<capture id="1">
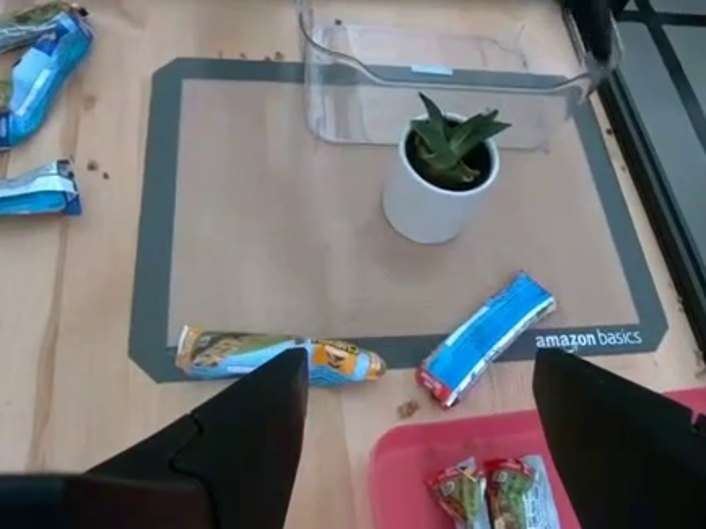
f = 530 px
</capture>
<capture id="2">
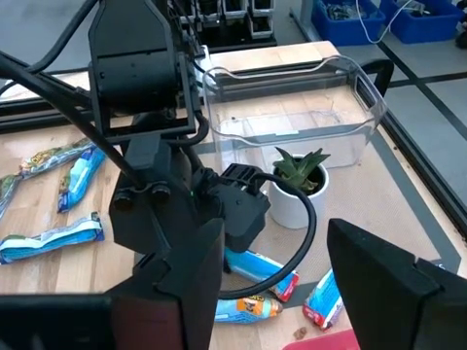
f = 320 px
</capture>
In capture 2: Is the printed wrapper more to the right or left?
Right.
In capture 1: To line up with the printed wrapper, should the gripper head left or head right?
Left.
